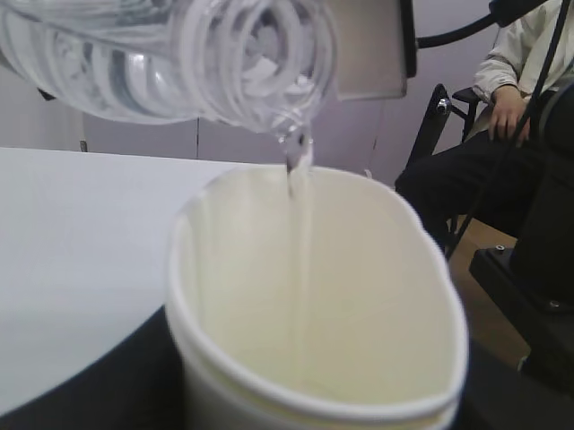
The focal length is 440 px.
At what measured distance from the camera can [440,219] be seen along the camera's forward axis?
1.08 meters

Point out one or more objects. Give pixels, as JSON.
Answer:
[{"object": "cup", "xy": [322, 296]}, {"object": "seated person", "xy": [512, 89]}]

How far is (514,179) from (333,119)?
83.3 cm

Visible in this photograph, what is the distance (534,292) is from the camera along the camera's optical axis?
355 millimetres

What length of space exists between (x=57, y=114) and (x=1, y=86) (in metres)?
0.33

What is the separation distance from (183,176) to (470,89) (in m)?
1.19

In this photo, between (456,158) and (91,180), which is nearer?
(91,180)

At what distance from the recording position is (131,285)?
0.32 meters

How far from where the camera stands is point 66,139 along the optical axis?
132.3cm

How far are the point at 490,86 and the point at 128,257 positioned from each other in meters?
1.20

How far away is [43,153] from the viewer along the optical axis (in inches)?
18.86

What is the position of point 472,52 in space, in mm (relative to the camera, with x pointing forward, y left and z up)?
(1749, -728, 582)

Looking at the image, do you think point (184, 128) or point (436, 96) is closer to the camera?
point (436, 96)

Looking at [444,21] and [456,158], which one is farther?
[444,21]

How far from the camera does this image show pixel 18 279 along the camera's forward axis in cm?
30.9

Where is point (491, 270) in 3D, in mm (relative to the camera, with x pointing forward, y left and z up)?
(386, -178, -61)

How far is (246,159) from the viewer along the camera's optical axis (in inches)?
65.82

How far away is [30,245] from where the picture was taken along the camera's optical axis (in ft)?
1.13
